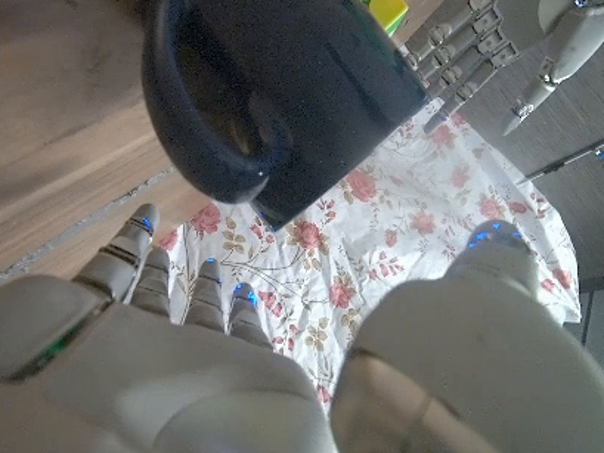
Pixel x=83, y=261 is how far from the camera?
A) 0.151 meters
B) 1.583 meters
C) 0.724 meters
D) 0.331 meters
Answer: D
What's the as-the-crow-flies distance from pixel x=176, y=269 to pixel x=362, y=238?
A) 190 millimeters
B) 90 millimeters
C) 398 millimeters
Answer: C
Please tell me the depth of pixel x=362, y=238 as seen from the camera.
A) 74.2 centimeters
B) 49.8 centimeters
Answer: A
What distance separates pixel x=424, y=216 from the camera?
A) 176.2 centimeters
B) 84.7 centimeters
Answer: B
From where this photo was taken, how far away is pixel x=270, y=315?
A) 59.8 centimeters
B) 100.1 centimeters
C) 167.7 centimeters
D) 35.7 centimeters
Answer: A
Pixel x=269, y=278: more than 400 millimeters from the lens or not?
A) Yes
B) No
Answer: A
